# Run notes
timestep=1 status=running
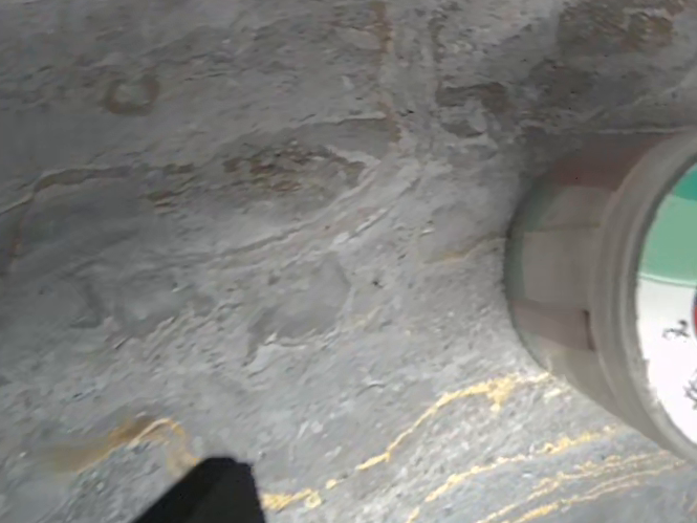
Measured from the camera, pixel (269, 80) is 0.23 m away.
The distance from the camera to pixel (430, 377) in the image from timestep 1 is 0.25 m.
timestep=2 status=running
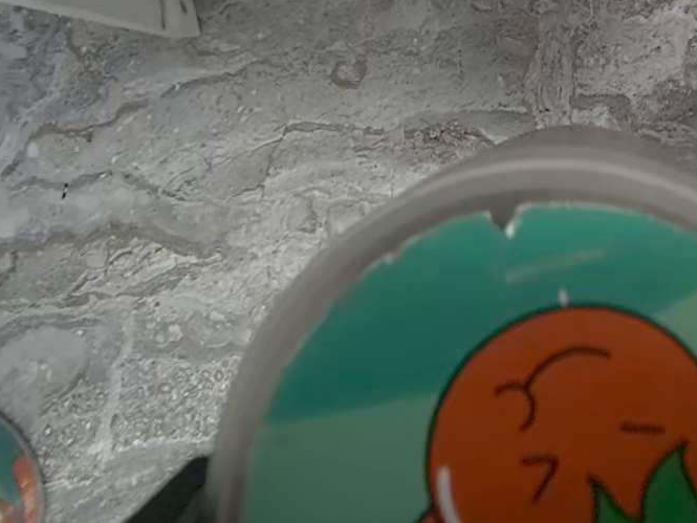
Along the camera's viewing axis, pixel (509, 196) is 0.09 m out.
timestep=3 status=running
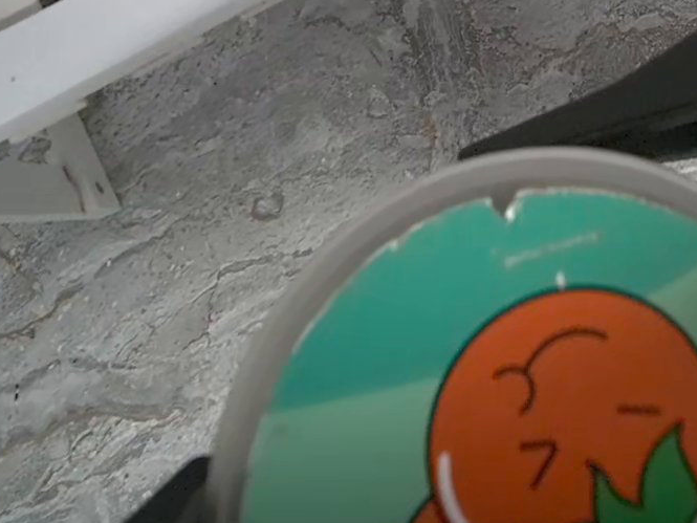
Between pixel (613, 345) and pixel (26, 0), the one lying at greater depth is pixel (26, 0).
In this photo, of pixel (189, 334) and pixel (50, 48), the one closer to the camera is pixel (50, 48).
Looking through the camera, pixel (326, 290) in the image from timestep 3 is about 0.09 m away.
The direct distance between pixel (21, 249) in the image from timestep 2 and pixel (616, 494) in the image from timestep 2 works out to 0.29 m.
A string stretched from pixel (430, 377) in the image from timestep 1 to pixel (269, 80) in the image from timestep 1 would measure 0.10 m.
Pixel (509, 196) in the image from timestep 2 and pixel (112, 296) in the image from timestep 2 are 0.26 m apart.
